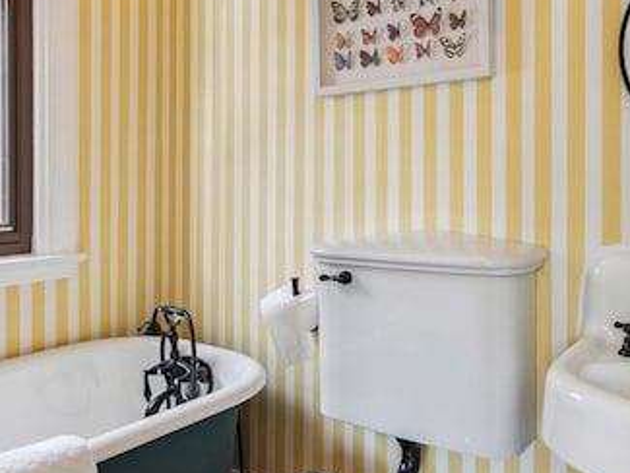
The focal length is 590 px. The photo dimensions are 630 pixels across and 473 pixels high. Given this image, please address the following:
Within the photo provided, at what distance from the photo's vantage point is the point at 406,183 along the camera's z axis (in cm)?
178

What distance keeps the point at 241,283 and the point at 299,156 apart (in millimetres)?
554

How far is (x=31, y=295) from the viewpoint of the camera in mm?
2158

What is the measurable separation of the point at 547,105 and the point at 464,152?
27 centimetres

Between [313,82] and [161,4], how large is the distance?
89cm

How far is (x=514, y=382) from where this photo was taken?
141 centimetres

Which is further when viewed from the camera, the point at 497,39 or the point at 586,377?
the point at 497,39

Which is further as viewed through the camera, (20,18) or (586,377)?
(20,18)

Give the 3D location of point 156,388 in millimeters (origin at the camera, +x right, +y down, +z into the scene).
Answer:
(-572, 548, 2237)

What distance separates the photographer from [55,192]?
220cm

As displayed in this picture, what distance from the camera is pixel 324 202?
1972mm

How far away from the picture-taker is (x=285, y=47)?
2038mm

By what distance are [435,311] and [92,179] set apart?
1.47 metres

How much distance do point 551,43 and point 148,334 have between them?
5.75 feet

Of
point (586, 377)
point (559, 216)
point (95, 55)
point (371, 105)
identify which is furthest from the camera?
point (95, 55)

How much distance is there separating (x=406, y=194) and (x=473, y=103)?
0.34 metres

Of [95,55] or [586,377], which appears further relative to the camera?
[95,55]

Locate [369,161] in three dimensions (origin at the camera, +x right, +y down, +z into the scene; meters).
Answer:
(0.18, -0.24, 1.86)

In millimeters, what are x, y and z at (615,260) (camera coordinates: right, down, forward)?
(750, 58, 1418)

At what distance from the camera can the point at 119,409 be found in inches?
86.7

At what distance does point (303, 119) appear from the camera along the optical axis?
2.01 meters

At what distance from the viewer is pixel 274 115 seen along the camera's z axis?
2090 millimetres

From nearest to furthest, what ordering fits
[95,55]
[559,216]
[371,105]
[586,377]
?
[586,377], [559,216], [371,105], [95,55]
